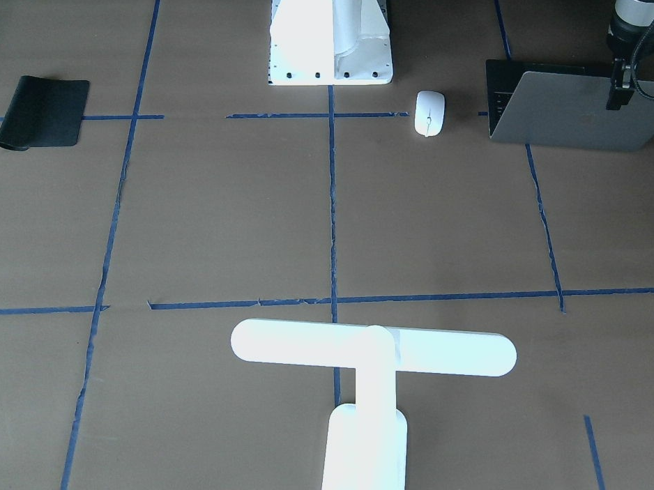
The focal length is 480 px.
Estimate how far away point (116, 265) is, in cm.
84.5
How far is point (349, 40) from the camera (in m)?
1.029
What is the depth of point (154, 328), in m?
0.806
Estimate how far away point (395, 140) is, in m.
0.976
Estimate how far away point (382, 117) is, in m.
1.001
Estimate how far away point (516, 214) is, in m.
0.920
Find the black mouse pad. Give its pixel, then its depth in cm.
(66, 99), 98.2 cm
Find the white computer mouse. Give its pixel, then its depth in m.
(429, 120), 0.972 m
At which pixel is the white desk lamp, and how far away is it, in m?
(367, 440), 0.425 m
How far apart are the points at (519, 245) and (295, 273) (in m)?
0.412
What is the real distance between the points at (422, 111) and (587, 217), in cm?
38.3
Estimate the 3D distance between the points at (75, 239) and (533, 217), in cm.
84.2
